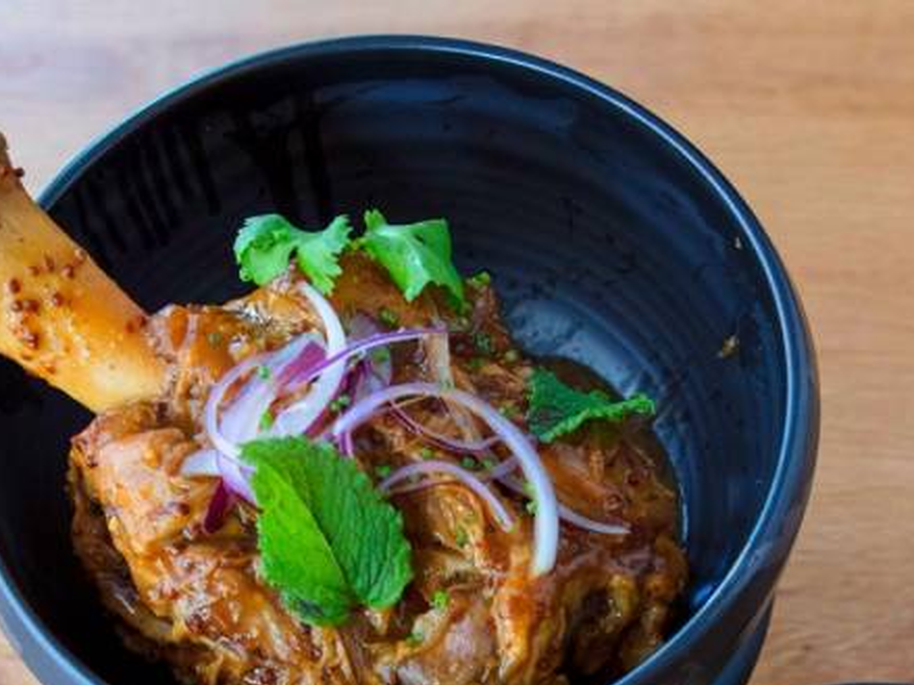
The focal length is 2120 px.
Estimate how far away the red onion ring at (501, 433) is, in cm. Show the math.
Endpoints: (340, 413), (556, 559)
True size ~ 5.2 cm
Size in pixels = sqrt((556 - 340)**2 + (559 - 413)**2) = 261 px
Depth = focal length * true size / size in pixels = 2120 * 5.2 / 261 = 42.2 cm
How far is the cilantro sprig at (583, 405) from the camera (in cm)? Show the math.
Endpoints: (528, 380), (653, 415)
True size ~ 2.7 cm
Size in pixels = sqrt((653 - 528)**2 + (415 - 380)**2) = 130 px
Depth = focal length * true size / size in pixels = 2120 * 2.7 / 130 = 44.0 cm
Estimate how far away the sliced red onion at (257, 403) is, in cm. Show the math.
Endpoints: (314, 333), (211, 445)
True size ~ 3.0 cm
Size in pixels = sqrt((314 - 211)**2 + (445 - 333)**2) = 152 px
Depth = focal length * true size / size in pixels = 2120 * 3.0 / 152 = 41.8 cm
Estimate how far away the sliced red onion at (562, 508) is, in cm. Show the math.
Endpoints: (503, 469), (610, 535)
True size ~ 2.5 cm
Size in pixels = sqrt((610 - 503)**2 + (535 - 469)**2) = 126 px
Depth = focal length * true size / size in pixels = 2120 * 2.5 / 126 = 42.1 cm
